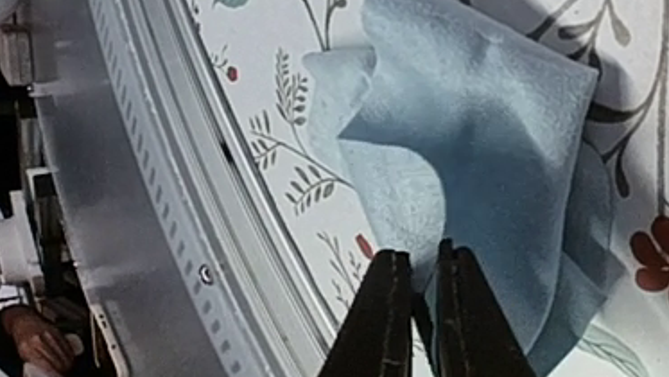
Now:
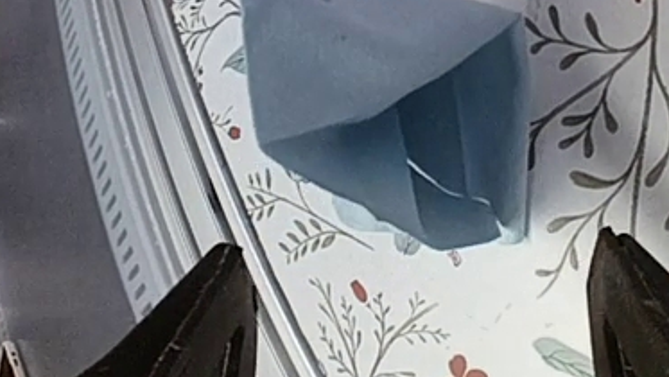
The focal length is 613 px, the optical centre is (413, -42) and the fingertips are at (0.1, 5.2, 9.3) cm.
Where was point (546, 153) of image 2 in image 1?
[543, 77]
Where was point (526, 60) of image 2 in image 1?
out of view
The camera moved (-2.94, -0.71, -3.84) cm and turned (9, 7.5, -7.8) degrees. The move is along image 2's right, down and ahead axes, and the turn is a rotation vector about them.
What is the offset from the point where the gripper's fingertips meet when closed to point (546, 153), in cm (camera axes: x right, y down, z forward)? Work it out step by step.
Match in image 1: (543, 77)
Lens distortion: small
With the camera's turn undone = (543, 77) rotated by (-9, -7.5, 7.8) degrees = (441, 190)
Disparity in x = 441 − 546 = -105 px
Pixels from centre = 441 − 413 = 28 px
Depth = (focal length × move right − pixels from centre × move ahead) / disparity = (613 × (-2.94) − 28 × (-3.84)) / (-105) = (-1802.22 − (-107.52)) / (-105) = -1694.7 / (-105) = 16.1 cm
Right of the camera ≈ 3.7 cm
Down from the camera ≈ 5.4 cm
Offset = (right, down, depth) − fingertips = (3.7, 5.4, 16.1) − (0.1, 5.2, 9.3) = (3.6, 0.2, 6.8) cm
If I closed now, would that point be between the fingertips? no
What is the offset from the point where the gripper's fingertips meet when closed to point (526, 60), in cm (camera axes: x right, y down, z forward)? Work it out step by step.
Match in image 1: out of view, so can't triangulate
Estimated depth ≈ 15.3 cm
Right of the camera = (x − centre x) × depth / focal length = (526 − 413) × 15.3 / 613 = 2.8 cm
Down from the camera = (y − centre y) × depth / focal length = (60 − (-42)) × 15.3 / 613 = 2.5 cm
Offset = (right, down, depth) − fingertips = (2.8, 2.5, 15.3) − (0.1, 5.2, 9.3) = (2.7, -2.7, 6.0) cm
If I closed now, would that point be between the fingertips? no
